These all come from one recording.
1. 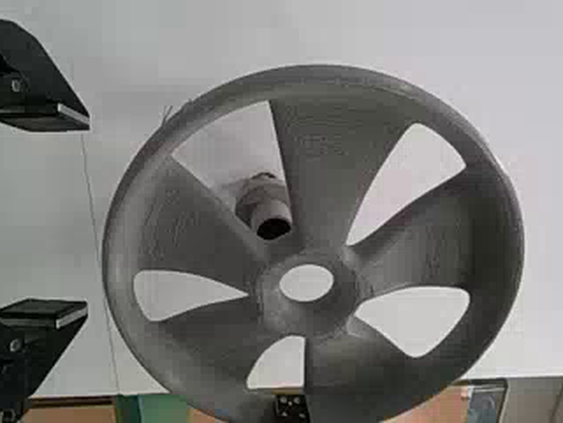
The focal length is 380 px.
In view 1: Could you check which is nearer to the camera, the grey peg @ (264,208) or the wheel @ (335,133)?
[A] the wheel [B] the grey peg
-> A
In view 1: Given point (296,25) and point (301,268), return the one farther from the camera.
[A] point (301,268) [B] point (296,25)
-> A
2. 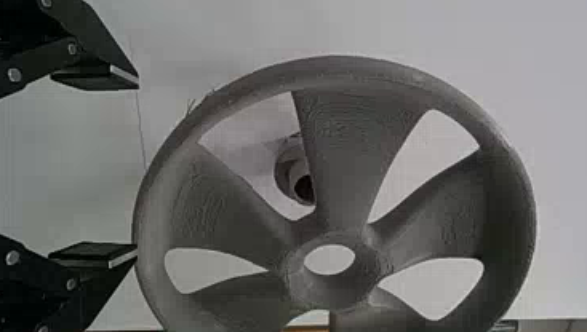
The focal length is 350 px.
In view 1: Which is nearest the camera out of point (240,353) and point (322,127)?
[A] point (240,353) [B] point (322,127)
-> B
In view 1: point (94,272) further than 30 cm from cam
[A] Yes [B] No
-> A
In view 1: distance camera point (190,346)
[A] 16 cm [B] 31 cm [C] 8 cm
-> B
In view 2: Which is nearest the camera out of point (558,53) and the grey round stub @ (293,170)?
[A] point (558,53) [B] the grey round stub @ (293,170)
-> B
